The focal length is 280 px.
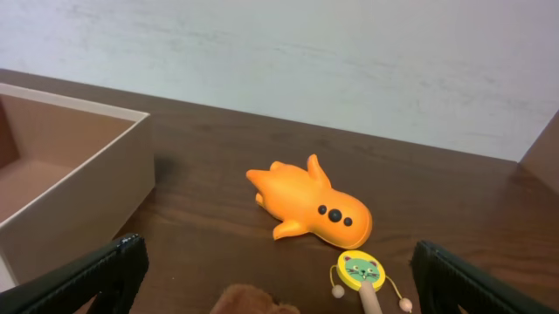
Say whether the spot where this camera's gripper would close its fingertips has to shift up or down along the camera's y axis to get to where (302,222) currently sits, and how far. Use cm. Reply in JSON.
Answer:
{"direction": "down", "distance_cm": 4.0}

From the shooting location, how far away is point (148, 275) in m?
0.263

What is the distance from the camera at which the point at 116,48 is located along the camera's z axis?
565 mm

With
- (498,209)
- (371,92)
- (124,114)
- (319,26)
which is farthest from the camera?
(371,92)

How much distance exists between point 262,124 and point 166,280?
0.375 metres

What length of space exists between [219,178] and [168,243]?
12.8cm

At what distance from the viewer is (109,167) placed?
0.852 feet

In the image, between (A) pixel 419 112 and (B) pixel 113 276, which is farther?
(A) pixel 419 112

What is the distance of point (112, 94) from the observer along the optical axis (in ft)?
1.914

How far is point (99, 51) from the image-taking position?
57.2 cm

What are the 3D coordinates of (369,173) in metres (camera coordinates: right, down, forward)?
(0.157, 0.030, 0.484)

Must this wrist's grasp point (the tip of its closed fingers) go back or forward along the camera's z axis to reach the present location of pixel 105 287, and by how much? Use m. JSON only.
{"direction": "back", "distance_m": 0.020}

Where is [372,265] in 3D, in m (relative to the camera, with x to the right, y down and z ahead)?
(0.102, 0.117, 0.301)

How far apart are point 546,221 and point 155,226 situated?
0.578 meters

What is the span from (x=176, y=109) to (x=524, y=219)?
25.09 inches

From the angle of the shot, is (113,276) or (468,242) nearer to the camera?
(113,276)

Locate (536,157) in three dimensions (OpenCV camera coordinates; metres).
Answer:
(0.562, 0.003, 0.607)

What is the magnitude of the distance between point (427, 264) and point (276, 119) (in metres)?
0.543

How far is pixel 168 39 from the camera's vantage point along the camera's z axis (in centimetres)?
55.3

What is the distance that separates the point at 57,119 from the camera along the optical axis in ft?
1.068

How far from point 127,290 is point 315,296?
22.4 centimetres

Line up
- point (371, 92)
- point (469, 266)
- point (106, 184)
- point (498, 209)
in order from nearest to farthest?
point (469, 266) < point (106, 184) < point (498, 209) < point (371, 92)

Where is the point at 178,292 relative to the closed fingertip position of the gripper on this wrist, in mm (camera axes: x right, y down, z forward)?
(-88, 89, 159)

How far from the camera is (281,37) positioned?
0.541 m

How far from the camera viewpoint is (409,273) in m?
0.313

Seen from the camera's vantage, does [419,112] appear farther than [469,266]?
Yes

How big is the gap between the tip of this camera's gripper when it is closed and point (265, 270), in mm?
210
